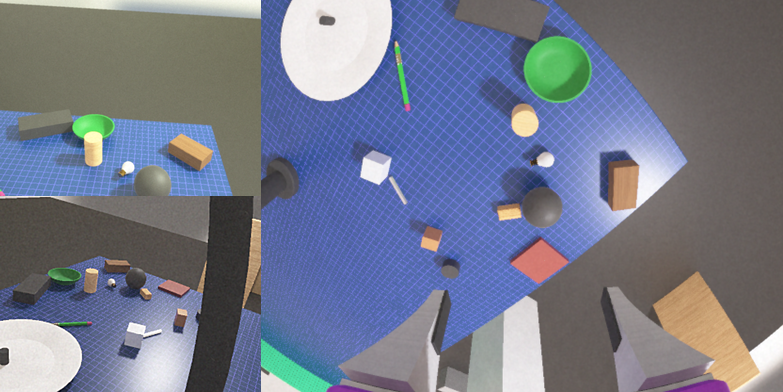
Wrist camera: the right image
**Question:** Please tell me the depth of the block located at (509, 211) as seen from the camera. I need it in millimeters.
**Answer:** 479 millimeters.

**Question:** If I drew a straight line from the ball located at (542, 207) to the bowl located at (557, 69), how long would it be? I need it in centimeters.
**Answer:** 21.0 centimeters.

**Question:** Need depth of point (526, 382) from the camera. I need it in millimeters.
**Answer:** 1139 millimeters.

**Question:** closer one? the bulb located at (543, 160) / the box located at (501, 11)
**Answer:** The box.

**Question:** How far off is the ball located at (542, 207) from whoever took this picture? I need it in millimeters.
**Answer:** 425 millimeters.

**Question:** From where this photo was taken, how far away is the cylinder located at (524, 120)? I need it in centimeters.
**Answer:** 36.3 centimeters.

